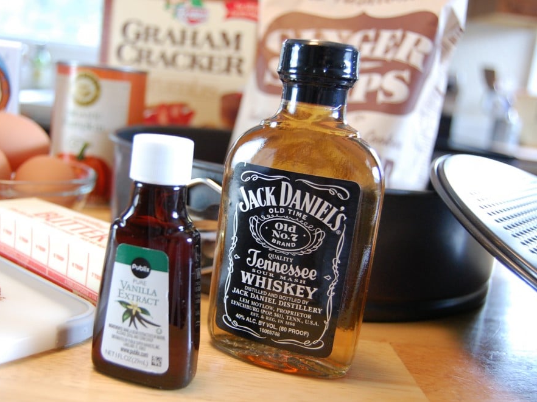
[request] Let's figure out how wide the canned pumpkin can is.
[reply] Roughly 65 millimetres.
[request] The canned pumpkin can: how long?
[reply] Best guess, 99 millimetres.
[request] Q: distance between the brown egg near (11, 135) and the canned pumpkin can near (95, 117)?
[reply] Close to 76 millimetres.
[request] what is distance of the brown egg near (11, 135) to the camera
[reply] About 604 millimetres from the camera.
